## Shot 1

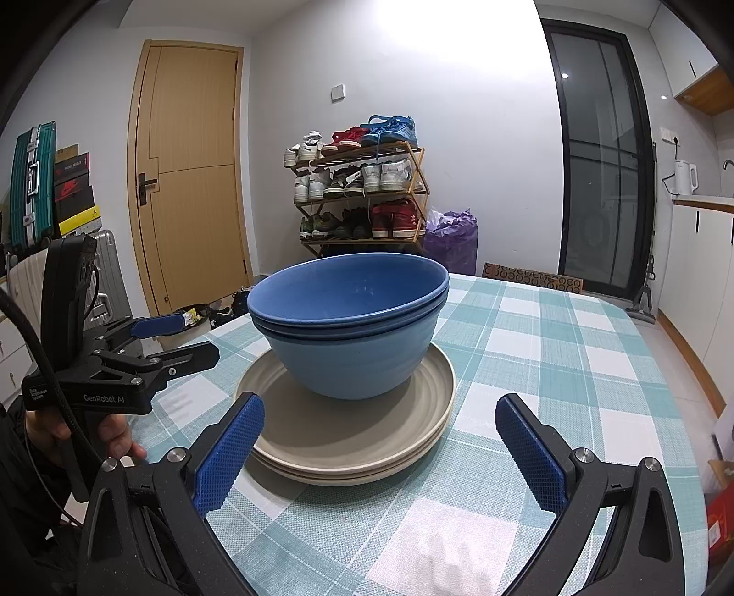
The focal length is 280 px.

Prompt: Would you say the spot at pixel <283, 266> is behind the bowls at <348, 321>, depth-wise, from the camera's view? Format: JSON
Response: {"result": true}

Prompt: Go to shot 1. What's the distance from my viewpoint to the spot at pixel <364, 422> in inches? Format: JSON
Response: {"result_in": 8.7}

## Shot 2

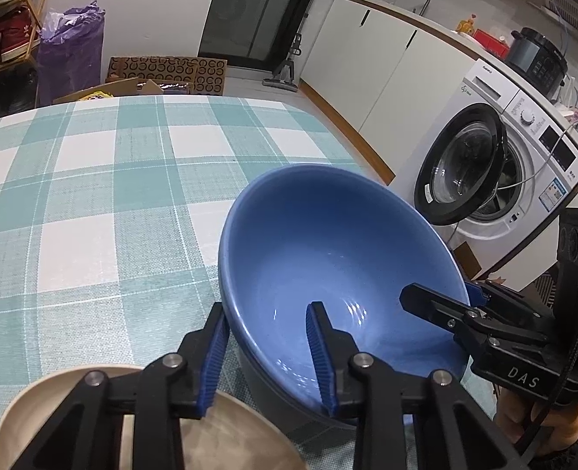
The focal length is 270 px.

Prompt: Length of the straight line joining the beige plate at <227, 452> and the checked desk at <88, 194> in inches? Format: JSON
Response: {"result_in": 10.0}

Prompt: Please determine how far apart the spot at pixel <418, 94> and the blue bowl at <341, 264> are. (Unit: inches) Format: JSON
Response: {"result_in": 50.2}

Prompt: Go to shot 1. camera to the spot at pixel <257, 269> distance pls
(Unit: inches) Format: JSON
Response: {"result_in": 86.8}

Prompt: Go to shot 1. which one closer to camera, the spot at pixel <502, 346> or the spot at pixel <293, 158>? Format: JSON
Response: {"result": "spot at pixel <502, 346>"}

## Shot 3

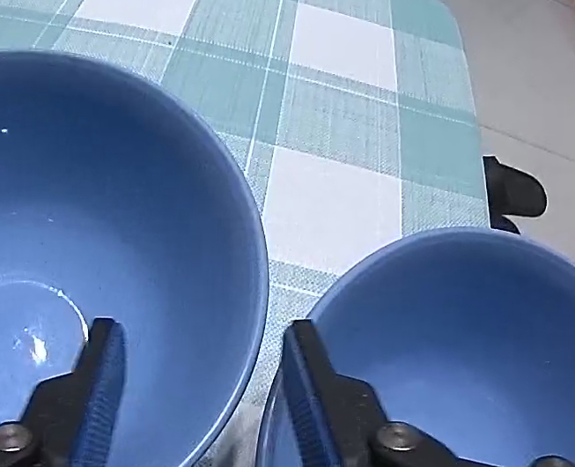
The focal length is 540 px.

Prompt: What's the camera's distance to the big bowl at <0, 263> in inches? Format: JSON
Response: {"result_in": 7.9}

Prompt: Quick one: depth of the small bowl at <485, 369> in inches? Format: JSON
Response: {"result_in": 8.7}

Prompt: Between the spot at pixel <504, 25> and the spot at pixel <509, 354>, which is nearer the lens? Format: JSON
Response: {"result": "spot at pixel <509, 354>"}

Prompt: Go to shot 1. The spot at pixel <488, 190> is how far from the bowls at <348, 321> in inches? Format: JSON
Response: {"result_in": 49.4}

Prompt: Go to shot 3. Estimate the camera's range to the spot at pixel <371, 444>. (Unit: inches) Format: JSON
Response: {"result_in": 3.3}

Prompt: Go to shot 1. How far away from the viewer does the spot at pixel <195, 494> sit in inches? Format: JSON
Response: {"result_in": 2.1}

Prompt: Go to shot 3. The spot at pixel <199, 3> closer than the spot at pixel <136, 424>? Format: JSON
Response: {"result": false}

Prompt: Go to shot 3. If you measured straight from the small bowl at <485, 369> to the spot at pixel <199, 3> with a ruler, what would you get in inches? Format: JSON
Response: {"result_in": 11.9}

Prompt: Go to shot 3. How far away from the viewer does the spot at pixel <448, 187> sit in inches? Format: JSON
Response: {"result_in": 12.6}

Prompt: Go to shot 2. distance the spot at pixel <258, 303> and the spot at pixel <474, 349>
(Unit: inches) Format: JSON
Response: {"result_in": 5.2}

